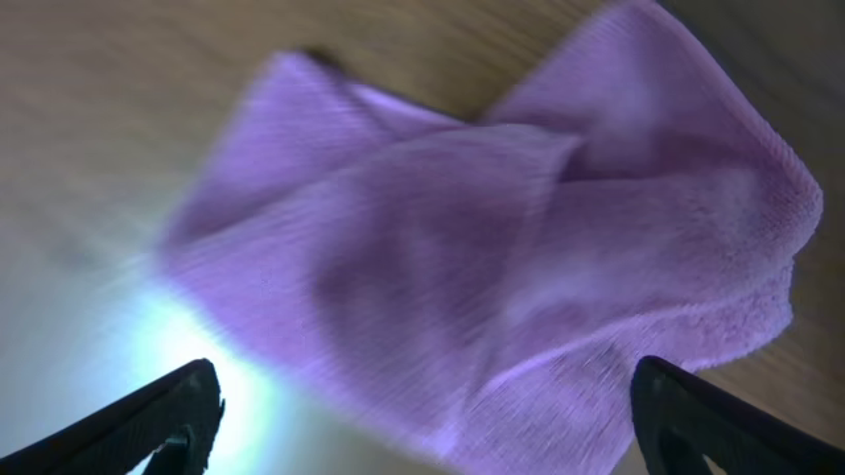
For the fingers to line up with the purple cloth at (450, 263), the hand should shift 12 millimetres to the right.
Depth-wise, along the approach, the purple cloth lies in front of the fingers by 75 millimetres.
